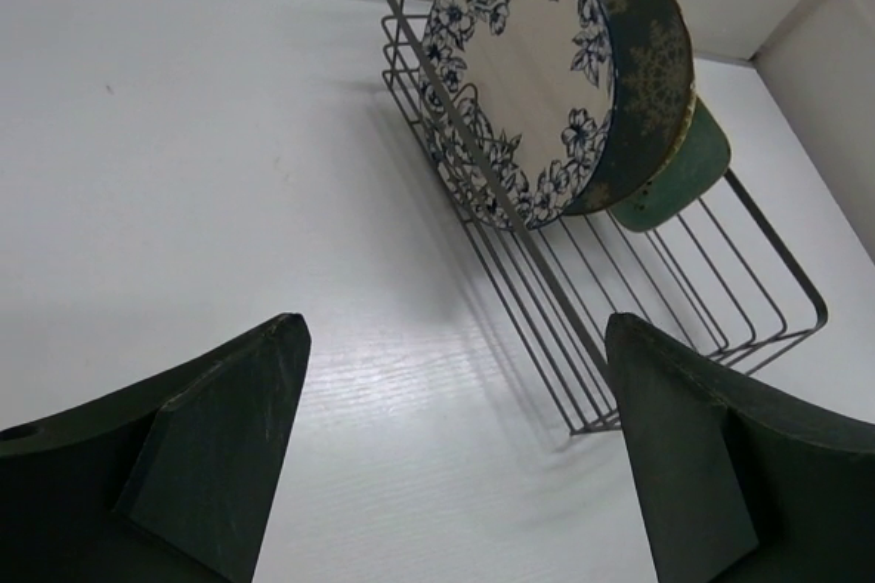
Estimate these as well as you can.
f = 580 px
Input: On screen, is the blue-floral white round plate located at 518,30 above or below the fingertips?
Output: above
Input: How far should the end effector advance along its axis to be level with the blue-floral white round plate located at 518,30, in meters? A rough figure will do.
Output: ~0.30 meters
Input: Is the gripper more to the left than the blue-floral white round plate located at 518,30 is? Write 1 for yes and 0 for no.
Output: 1
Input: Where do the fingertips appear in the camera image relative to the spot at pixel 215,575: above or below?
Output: above
